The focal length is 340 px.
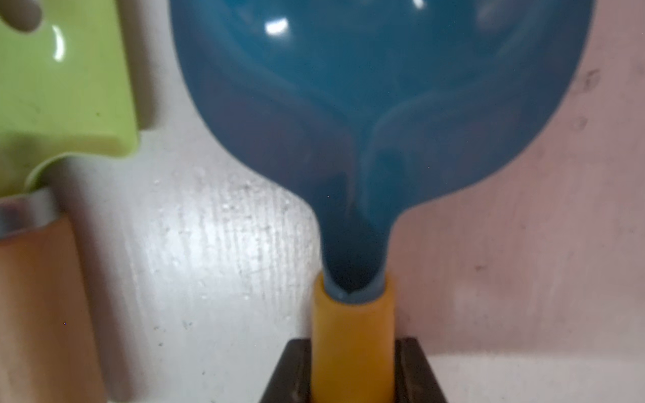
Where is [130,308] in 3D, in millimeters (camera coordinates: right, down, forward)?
(-57, 29, 113)

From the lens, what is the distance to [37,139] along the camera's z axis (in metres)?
0.089

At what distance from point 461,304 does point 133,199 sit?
0.298 ft

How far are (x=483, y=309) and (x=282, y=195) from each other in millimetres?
61

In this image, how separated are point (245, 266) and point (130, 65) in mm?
54

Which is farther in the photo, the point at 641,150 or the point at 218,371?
the point at 218,371

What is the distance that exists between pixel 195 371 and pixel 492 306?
0.308 ft

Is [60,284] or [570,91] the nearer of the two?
[570,91]

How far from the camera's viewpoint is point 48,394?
4.17 inches

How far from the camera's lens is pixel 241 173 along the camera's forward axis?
0.086 meters

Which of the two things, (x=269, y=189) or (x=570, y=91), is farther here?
(x=269, y=189)

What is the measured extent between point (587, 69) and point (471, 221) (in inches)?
1.55

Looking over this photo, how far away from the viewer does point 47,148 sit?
3.54 inches

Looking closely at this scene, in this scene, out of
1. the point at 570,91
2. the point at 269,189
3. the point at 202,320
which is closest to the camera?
the point at 570,91

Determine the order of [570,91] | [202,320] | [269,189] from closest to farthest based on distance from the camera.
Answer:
1. [570,91]
2. [269,189]
3. [202,320]

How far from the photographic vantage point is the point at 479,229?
8.1 cm

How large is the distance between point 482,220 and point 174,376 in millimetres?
107

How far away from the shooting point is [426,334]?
9.7 cm

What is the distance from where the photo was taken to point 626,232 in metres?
0.074

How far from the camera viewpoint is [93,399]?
0.377 feet

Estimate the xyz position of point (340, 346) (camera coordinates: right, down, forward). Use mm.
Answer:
(4, 29, 76)

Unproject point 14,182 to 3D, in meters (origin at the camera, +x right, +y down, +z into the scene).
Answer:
(-0.076, -0.005, 0.094)

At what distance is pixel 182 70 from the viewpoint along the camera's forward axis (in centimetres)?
7.6
